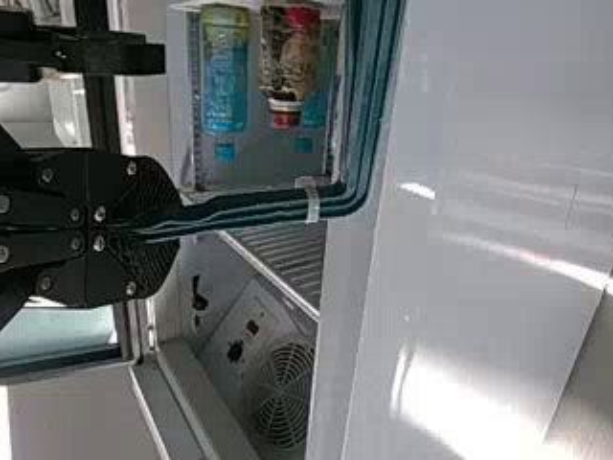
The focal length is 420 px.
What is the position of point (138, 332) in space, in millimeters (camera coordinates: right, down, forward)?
(-286, 175, 711)

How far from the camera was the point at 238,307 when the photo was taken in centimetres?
70.9

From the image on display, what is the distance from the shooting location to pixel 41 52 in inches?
13.45

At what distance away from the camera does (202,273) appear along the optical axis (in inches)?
27.03

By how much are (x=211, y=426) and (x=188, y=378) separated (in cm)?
10.5

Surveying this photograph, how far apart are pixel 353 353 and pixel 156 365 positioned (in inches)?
21.21

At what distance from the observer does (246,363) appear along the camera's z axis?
66.5cm

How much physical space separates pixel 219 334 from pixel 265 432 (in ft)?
0.596

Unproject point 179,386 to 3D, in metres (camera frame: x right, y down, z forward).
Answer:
(-0.193, 0.238, 0.633)

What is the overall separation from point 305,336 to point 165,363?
0.240 meters

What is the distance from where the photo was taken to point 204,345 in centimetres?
72.5

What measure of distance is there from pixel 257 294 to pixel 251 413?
0.598 feet

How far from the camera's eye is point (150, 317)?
0.702 metres

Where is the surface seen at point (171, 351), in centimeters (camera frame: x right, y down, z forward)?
(-22.7, 20.5, 70.1)

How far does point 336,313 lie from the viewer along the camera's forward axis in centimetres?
26.8

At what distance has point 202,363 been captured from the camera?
713 mm

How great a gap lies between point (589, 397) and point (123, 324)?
721 mm

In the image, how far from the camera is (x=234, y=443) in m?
0.547
